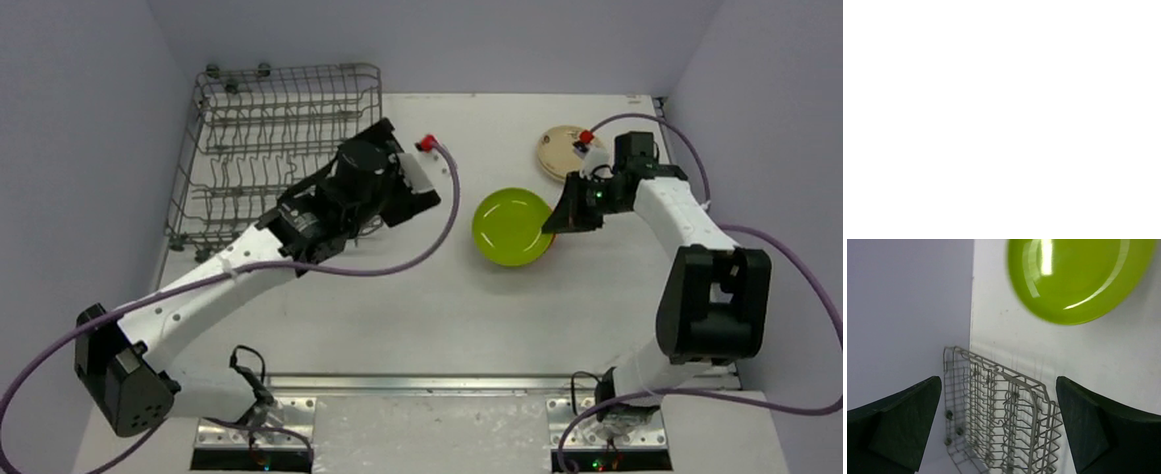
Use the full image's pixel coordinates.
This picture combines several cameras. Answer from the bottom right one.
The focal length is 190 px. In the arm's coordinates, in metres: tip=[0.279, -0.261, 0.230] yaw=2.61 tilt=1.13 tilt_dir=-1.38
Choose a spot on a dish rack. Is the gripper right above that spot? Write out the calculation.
Dish rack: at (1004, 420)
Where the gripper would land: (1129, 356)
Gap right in the image ≈ -0.299 m
Gap up in the image ≈ -0.214 m
Image right, in the arm's axes = (cos(yaw), sin(yaw)) = (cos(2.61), sin(2.61)) = (-0.862, 0.507)
Image up, in the arm's axes = (-sin(yaw), cos(yaw)) = (-0.507, -0.862)
Move = gap right * image right + gap up * image up = -0.299 * (-0.862, 0.507) + (-0.214) * (-0.507, -0.862) = (0.366, 0.033) m
New position = tip + move = (0.279, -0.261) + (0.366, 0.033) = (0.645, -0.228) m
Length of the move = sqrt(0.366^2 + 0.033^2) = 0.367 m
Lined up (within 0.02 m)? 0.367 >= 0.02, so no
